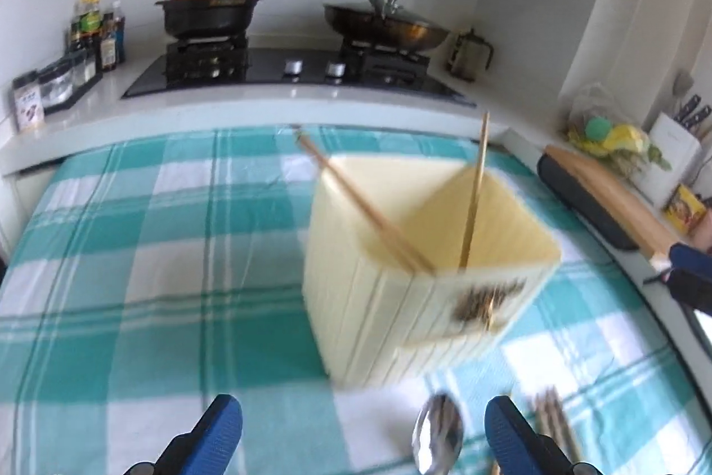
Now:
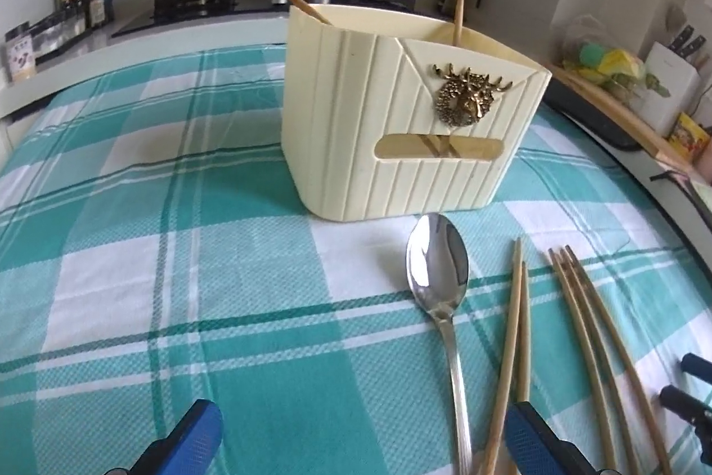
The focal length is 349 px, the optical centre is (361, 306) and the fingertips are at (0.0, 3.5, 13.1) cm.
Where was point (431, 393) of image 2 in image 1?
out of view
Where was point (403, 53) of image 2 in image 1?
[432, 290]
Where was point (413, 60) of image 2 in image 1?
[440, 291]
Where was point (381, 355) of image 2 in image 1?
out of view
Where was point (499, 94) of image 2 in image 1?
[511, 295]
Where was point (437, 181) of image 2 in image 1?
[446, 353]
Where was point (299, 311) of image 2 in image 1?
out of view
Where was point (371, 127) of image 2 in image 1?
[397, 332]
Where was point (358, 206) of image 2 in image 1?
[377, 378]
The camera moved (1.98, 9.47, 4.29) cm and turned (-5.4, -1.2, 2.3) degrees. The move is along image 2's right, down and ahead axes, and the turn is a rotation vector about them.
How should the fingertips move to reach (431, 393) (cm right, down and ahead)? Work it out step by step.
Same point in image 1: out of view, so can't triangulate
Estimated depth ≈ 16.9 cm
Right of the camera ≈ 3.5 cm
Down from the camera ≈ 4.4 cm
Offset = (right, down, depth) - fingertips = (3.5, 4.4, 16.9) - (0.0, 3.5, 13.1) = (3.5, 0.9, 3.8) cm
Would closing now pinch that exact spot? no
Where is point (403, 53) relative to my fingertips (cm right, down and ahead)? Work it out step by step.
Same point in image 1: (432, 290)
Lens distortion: too large to triangulate
Estimated depth ≈ 13.6 cm
Right of the camera ≈ 2.1 cm
Down from the camera ≈ -12.3 cm
Offset = (right, down, depth) - fingertips = (2.1, -12.3, 13.6) - (0.0, 3.5, 13.1) = (2.1, -15.8, 0.5) cm
Would closing now pinch that exact spot? no
